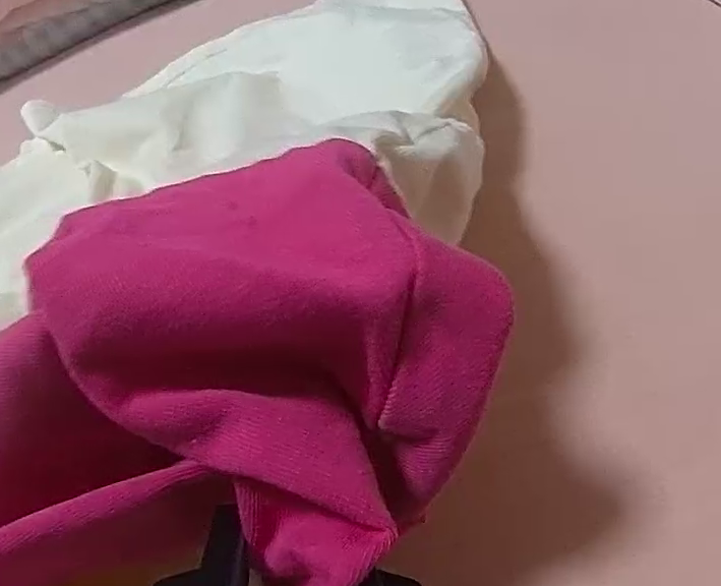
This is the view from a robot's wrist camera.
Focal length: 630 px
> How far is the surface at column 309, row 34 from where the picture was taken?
15.4 inches
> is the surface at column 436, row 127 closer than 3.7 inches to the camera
nope
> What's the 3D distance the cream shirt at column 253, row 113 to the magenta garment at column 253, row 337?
10.7 inches
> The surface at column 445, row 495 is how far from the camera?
6.9 inches
